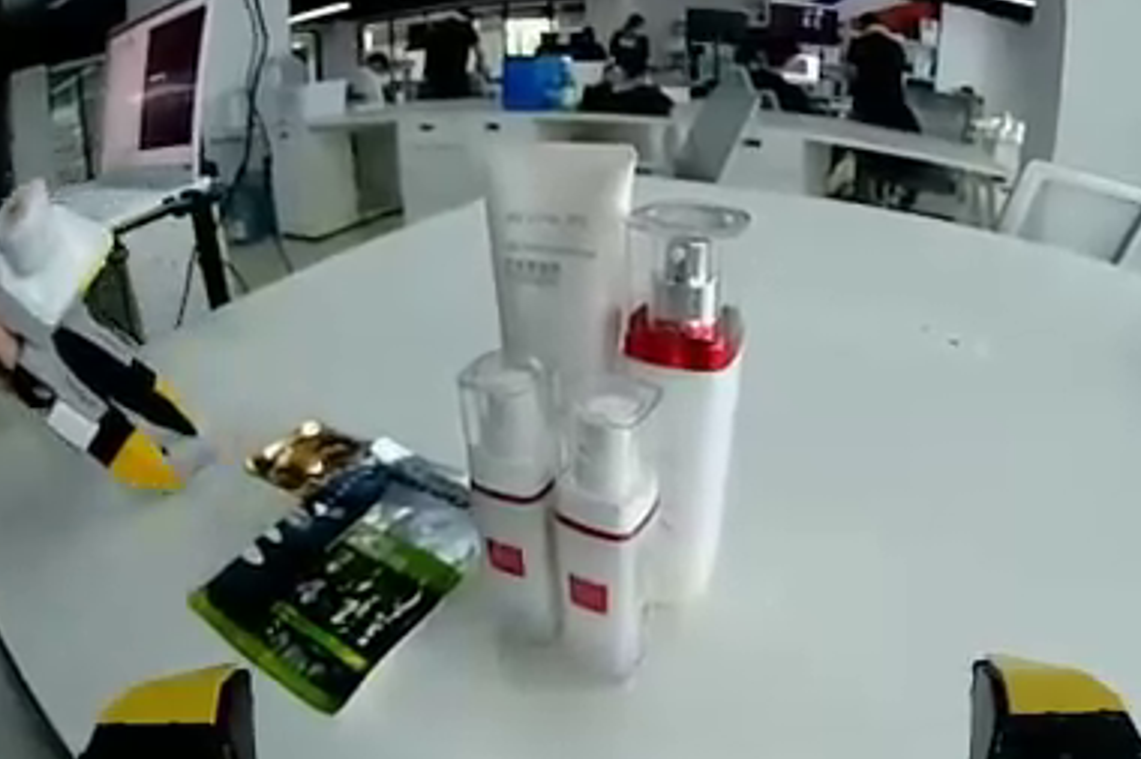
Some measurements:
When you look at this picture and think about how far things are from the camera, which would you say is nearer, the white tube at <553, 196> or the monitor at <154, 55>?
white tube
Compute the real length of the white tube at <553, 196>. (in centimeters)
8.9
